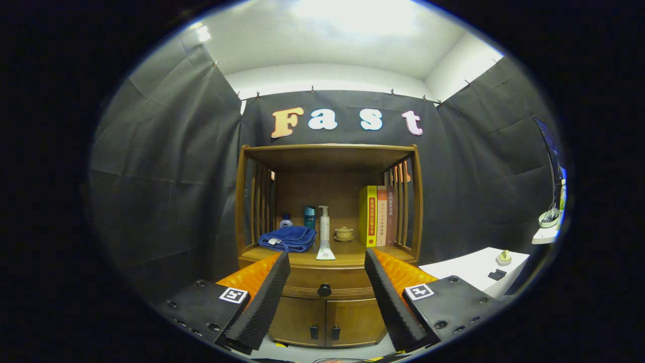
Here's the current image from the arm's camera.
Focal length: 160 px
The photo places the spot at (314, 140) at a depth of 1.20 m.
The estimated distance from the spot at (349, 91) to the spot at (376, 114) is 0.40 m.
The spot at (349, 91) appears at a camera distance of 1.32 m.
